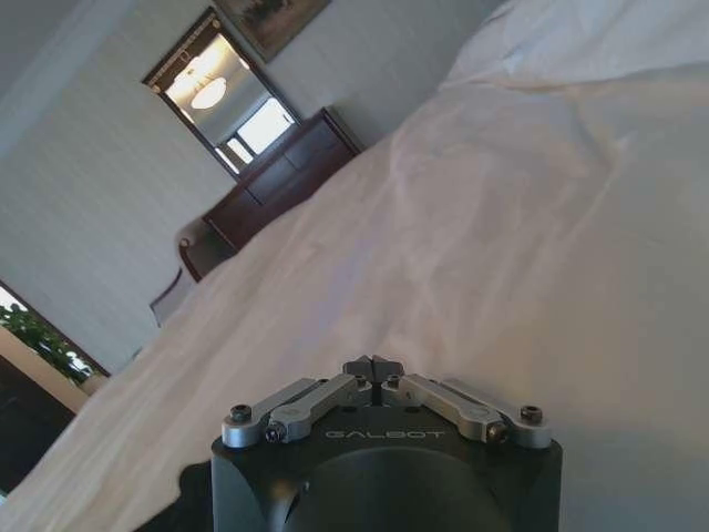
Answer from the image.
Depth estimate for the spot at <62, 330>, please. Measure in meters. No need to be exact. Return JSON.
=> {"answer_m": 3.93}
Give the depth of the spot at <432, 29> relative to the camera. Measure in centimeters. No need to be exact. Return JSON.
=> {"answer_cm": 292}
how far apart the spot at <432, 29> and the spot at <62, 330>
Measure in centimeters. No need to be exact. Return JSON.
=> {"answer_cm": 399}
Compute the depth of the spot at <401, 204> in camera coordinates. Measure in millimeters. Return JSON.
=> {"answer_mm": 492}
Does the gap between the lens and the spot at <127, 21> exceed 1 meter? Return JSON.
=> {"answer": true}
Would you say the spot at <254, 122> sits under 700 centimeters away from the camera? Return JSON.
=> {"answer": true}
